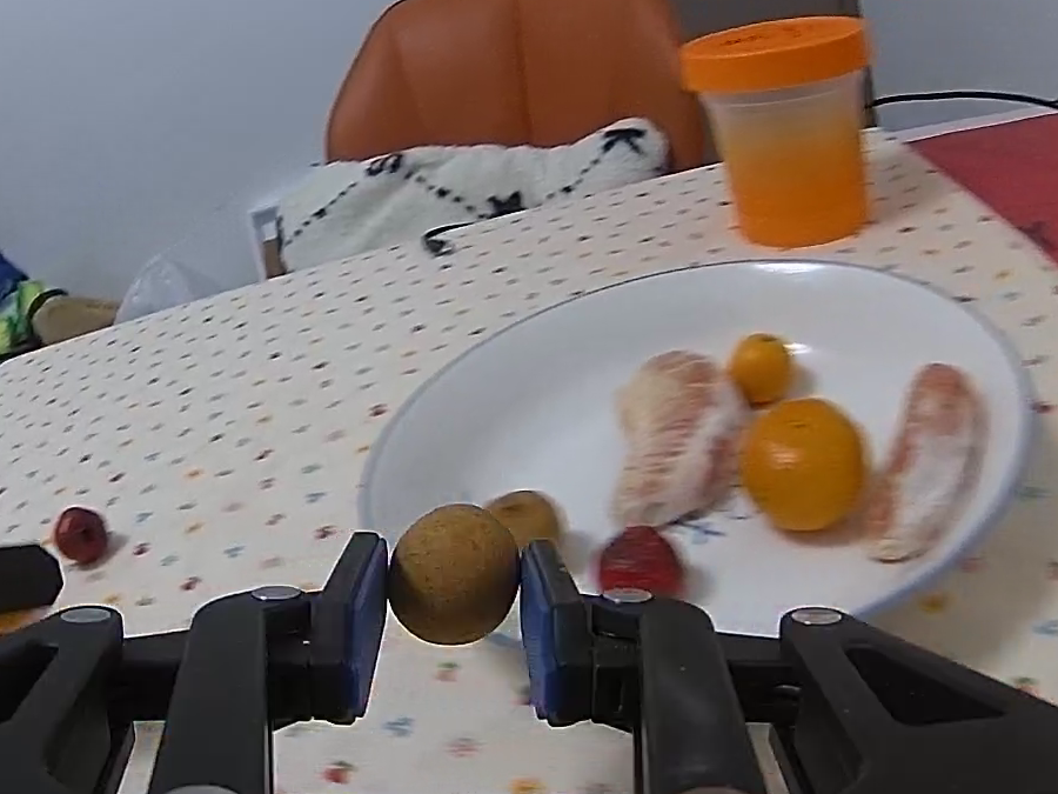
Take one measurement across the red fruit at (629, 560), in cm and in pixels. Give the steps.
Actual size ~ 2.3 cm
Edges: (597, 559), (683, 562)
Size in the image = sqrt((683 - 597)**2 + (562 - 559)**2) = 86 px
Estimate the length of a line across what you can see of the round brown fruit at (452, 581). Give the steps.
Actual size ~ 2.2 cm
Edges: (452, 505), (452, 645)
Size in the image = 645 - 505 = 140 px
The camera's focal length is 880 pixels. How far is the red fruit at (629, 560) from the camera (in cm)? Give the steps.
Depth = focal length * actual size / size in the image = 880 * 2.3 / 86 = 23.5 cm
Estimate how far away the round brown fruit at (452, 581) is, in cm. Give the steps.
Depth = focal length * actual size / size in the image = 880 * 2.2 / 140 = 13.8 cm
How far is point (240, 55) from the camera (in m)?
1.718
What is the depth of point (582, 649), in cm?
9.6
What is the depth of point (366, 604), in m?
0.109
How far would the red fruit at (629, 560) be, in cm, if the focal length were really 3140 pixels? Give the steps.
Depth = focal length * actual size / size in the image = 3140 * 2.3 / 86 = 84.0 cm
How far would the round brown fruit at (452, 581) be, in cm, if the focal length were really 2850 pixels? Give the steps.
Depth = focal length * actual size / size in the image = 2850 * 2.2 / 140 = 44.8 cm
